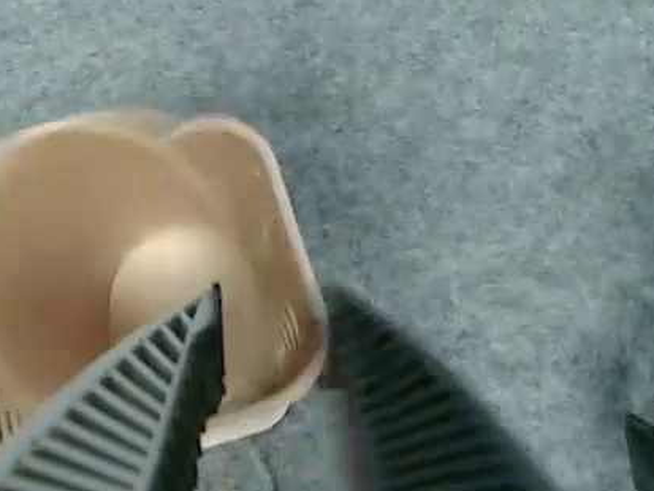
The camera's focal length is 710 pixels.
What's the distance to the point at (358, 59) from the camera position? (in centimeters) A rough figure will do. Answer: 37 cm
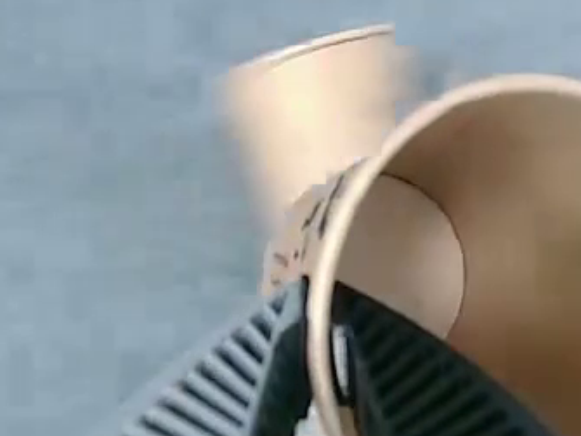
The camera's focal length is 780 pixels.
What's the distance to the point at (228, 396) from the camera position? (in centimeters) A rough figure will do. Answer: 10 cm
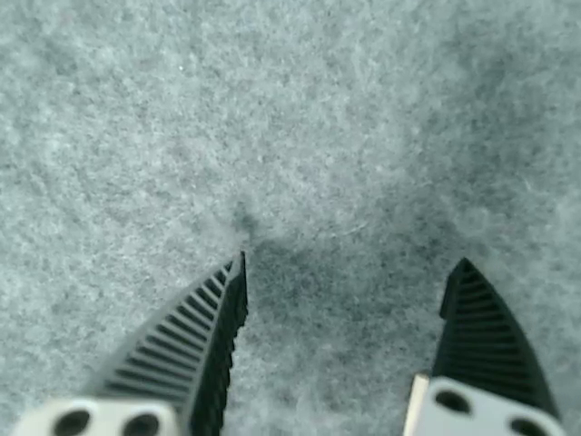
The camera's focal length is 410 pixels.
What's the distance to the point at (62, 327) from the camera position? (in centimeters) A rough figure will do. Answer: 13 cm
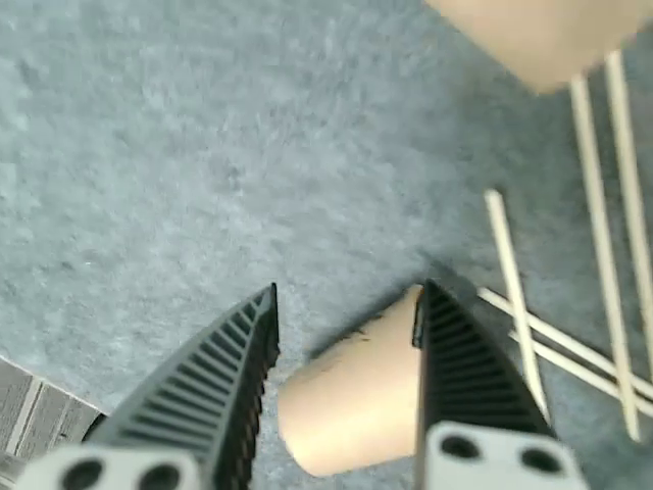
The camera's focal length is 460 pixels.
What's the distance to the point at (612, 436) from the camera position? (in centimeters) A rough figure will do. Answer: 25 cm
